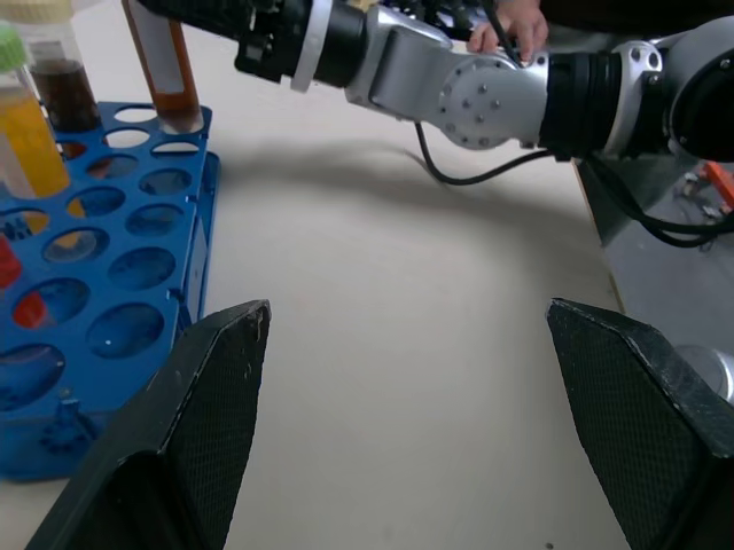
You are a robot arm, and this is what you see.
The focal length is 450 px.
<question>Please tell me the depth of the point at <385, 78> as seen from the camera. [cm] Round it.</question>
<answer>27 cm</answer>
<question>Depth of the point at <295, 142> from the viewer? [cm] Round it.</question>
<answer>37 cm</answer>
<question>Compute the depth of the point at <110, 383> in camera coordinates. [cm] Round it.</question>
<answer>16 cm</answer>
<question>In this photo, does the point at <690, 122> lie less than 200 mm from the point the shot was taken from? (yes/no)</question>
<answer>no</answer>
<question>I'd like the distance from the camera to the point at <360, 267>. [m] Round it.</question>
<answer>0.27 m</answer>
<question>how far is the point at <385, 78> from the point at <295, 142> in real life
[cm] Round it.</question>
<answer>12 cm</answer>
